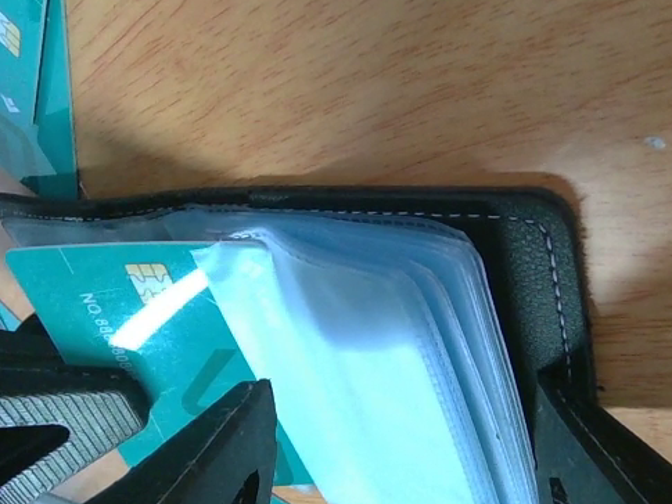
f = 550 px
the teal card seen at column 93, row 303 alignment move from the gripper's centerline: left: 0.065 m, up: 0.007 m
the card holder seen at column 550, row 255 left/right of gripper: right
end effector to the teal card seen at column 93, row 303 axial: 0.021 m
